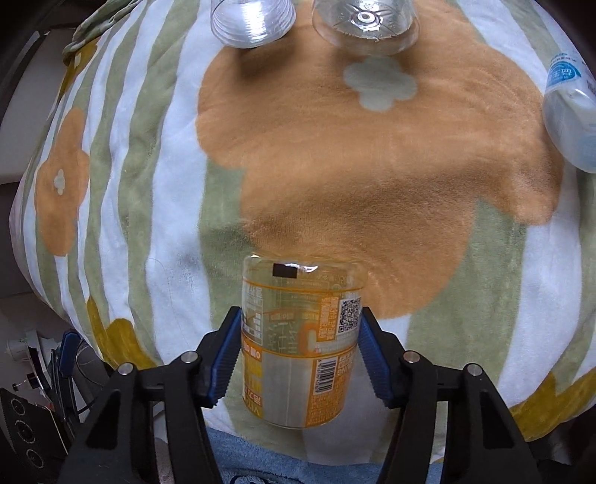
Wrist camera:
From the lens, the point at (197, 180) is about 5.9 inches away.
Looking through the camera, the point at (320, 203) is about 4.8 inches away.
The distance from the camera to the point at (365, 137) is 4.3 inches.
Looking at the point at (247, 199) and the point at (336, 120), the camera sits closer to the point at (336, 120).
